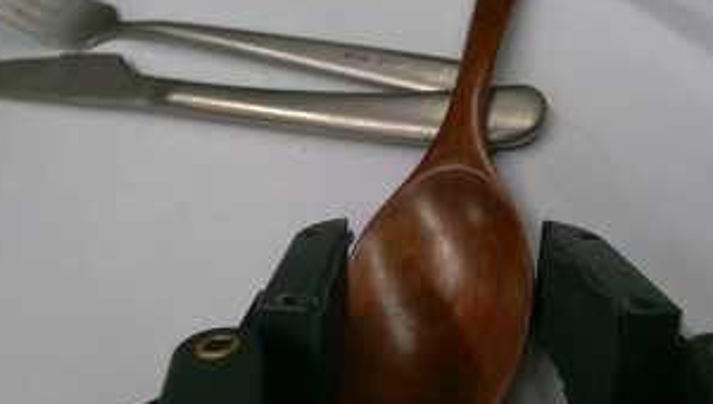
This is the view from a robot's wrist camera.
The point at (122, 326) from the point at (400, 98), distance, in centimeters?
9.2
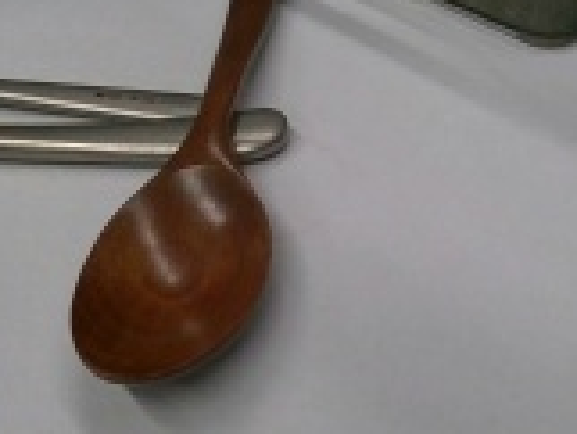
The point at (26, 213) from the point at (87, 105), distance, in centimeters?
4.2
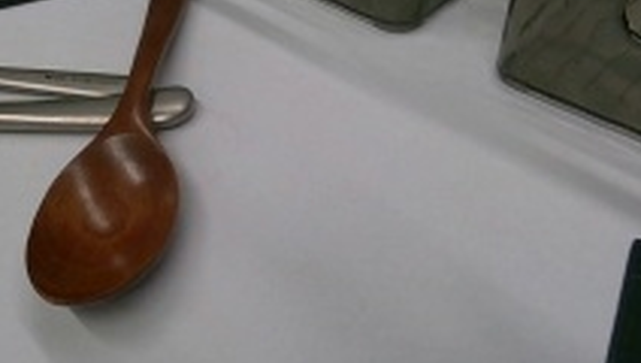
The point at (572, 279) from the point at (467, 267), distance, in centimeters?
2.5
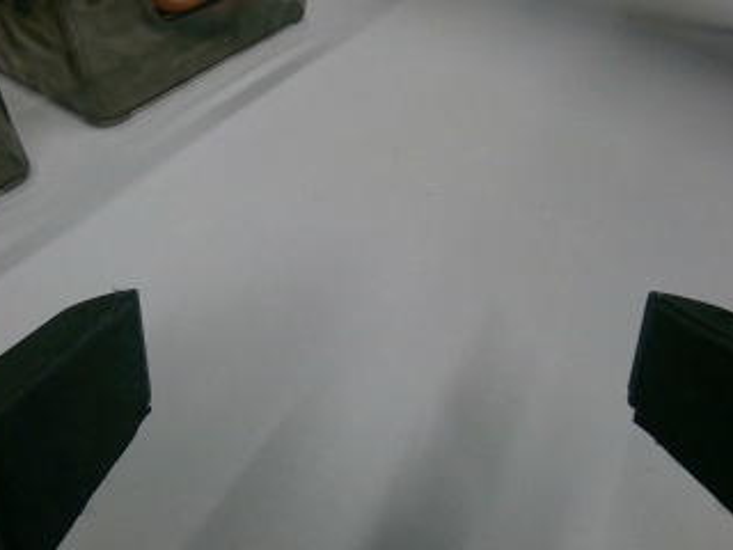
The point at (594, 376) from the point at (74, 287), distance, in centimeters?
17.0
